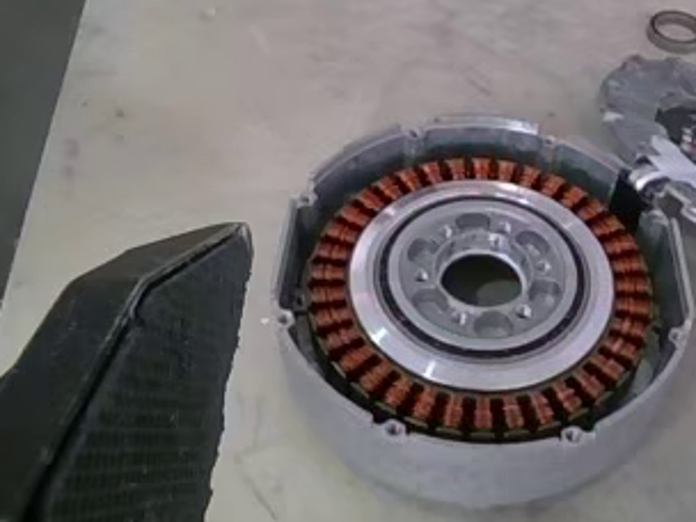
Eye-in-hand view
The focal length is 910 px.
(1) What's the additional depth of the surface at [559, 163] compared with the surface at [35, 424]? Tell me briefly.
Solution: Roughly 16.3 cm.
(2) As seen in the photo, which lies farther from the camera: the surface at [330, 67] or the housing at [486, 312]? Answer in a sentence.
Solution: The surface at [330, 67], it's more distant.
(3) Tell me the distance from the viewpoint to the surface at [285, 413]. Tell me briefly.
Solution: Roughly 20.8 cm from the viewpoint.
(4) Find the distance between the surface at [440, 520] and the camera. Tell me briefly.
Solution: Roughly 18.9 cm.
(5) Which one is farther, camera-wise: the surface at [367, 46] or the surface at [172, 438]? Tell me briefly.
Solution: Probably the surface at [367, 46].
